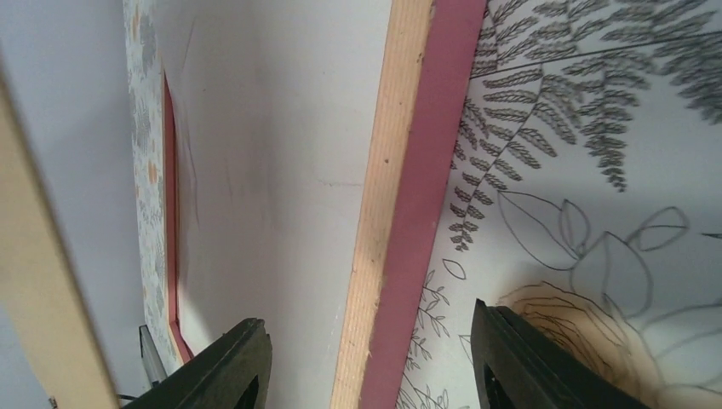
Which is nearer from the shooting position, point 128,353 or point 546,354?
point 546,354

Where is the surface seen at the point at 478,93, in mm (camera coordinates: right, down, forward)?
(32, -32, 101)

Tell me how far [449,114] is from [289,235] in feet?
0.365

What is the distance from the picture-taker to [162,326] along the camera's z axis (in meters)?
0.585

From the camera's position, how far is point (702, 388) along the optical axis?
68 millimetres

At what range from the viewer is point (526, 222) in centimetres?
9.2

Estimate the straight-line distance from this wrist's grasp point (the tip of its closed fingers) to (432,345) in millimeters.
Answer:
36

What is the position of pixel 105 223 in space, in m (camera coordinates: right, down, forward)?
(-0.530, 0.033, 0.746)

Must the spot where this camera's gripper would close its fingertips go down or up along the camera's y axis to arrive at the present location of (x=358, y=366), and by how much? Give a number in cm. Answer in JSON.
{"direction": "down", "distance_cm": 1.9}

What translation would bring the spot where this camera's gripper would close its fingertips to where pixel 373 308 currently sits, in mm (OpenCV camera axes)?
(1, -3, 17)

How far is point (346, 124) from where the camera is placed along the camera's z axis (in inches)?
5.37

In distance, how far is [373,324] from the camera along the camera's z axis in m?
0.114

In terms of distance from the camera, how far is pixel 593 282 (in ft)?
0.266

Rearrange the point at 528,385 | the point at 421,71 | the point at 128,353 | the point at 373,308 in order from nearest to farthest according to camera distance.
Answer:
the point at 528,385 → the point at 421,71 → the point at 373,308 → the point at 128,353

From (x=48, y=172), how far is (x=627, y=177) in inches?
35.00

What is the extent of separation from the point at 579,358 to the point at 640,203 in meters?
0.038

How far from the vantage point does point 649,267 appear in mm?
73

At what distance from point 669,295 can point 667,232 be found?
0.041 ft

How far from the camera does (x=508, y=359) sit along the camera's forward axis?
0.243 ft

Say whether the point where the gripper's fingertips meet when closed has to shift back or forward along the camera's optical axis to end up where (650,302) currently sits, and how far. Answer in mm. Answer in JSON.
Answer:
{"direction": "back", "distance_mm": 22}

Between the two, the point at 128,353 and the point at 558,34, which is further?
the point at 128,353

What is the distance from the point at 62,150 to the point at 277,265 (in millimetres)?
731

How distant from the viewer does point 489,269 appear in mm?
102

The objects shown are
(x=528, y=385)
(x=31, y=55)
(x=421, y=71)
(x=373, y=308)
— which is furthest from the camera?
(x=31, y=55)

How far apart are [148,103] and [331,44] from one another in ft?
1.657

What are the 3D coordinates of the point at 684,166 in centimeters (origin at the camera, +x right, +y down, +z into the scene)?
(6.0, -0.8, 6.7)

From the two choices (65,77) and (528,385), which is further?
(65,77)
